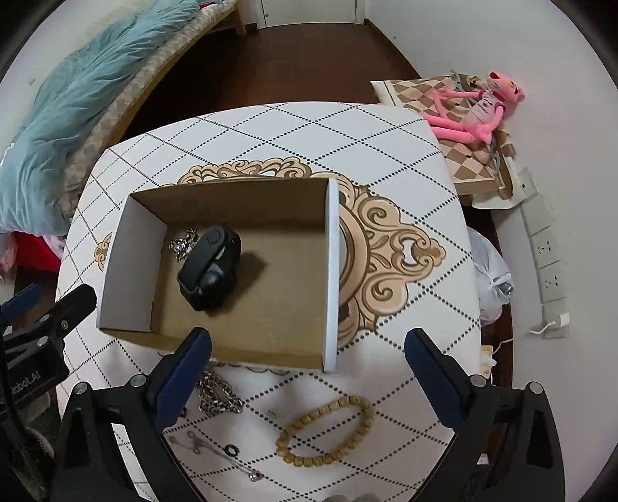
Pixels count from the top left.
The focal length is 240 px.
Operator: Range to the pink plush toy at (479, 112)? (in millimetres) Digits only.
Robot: 420
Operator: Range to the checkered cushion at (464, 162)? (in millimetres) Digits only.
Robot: 487
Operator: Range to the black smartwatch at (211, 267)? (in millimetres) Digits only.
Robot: 168
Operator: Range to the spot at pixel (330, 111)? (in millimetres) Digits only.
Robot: 261
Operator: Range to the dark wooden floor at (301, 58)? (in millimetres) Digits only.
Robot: 1030
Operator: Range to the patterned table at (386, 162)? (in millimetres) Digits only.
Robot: 233
